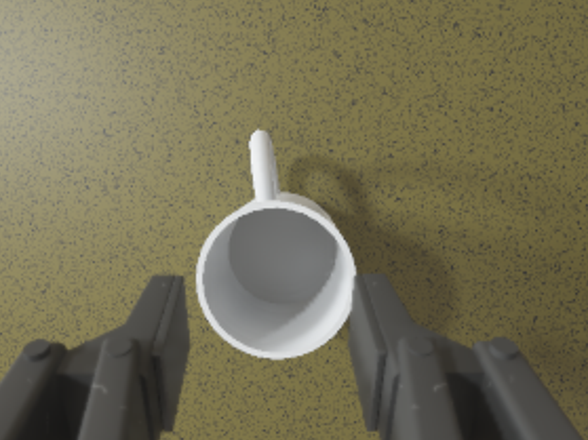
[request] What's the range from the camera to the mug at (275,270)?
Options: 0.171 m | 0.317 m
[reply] 0.317 m
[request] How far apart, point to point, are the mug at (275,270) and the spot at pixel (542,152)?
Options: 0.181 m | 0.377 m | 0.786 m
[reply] 0.181 m
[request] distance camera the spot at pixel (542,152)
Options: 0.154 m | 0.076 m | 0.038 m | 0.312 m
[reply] 0.312 m
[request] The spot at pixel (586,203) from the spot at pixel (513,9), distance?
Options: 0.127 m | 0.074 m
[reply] 0.127 m
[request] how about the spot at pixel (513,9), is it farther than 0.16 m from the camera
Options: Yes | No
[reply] Yes
